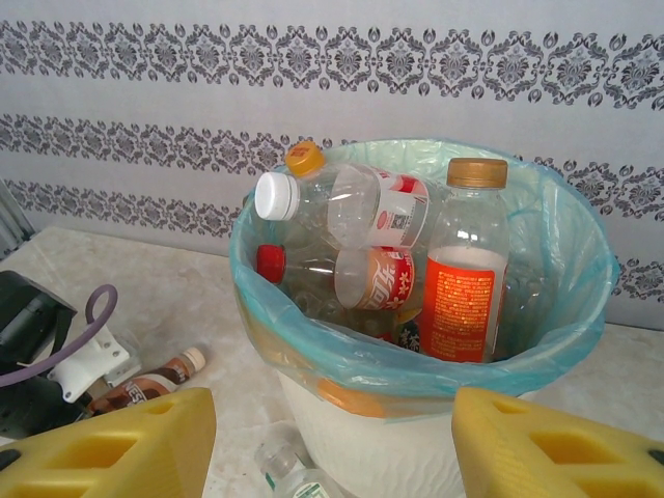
With pixel x growing to the right, is the gripper's x-coordinate smaller or larger than the cap at column 467, row 171's in the camera image?
smaller
To reach the cap at column 467, row 171 from the image centre, should the gripper move away from or towards the image's left edge?
away from
